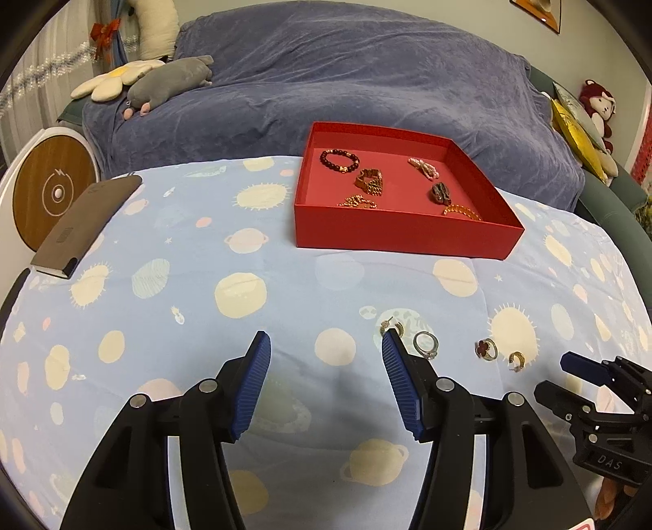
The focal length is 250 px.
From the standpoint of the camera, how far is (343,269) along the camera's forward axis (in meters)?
0.222

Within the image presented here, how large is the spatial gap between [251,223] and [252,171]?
0.121m

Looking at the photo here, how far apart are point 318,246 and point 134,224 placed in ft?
0.797

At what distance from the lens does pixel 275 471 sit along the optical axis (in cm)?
11.8

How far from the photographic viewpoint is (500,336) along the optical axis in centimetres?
18.5

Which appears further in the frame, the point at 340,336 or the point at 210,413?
the point at 340,336

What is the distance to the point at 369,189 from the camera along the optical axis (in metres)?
0.298

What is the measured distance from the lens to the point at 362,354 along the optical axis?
17.4 cm

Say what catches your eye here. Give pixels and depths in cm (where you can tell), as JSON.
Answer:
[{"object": "red flower", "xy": [487, 348], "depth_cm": 17.7}, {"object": "red tray", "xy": [403, 236], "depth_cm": 22.2}, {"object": "blue-covered sofa", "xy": [346, 82], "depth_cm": 79.0}, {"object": "gold hoop earring", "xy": [397, 327]}, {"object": "round wooden disc", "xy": [53, 191]}, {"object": "silver ring", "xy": [426, 345]}]

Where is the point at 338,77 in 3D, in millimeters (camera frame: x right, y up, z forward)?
(43, 808, 809)

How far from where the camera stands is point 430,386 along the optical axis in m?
0.073

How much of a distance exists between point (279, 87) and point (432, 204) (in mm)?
830

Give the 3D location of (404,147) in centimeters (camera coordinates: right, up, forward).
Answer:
(12.9, 21.2, 37.3)

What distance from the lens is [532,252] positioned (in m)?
0.257

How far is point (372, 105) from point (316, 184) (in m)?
0.548

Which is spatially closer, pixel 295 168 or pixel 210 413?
pixel 210 413

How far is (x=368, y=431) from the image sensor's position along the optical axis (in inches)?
5.47

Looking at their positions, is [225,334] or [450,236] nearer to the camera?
[225,334]
